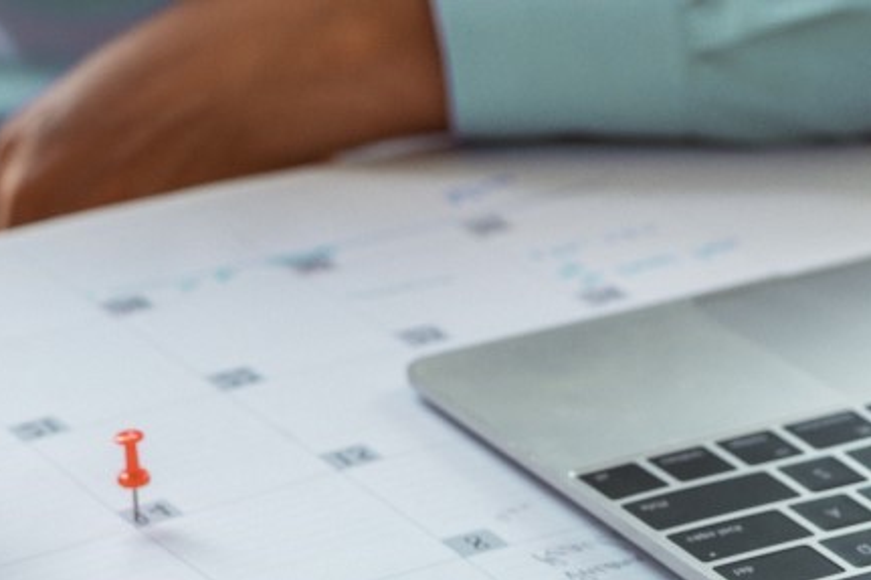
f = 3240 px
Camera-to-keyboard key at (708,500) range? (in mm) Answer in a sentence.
The picture puts the keyboard key at (708,500) at a depth of 692 millimetres.
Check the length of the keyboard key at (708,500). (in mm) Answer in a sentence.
In the real world, the longest dimension of the keyboard key at (708,500) is about 36 millimetres.
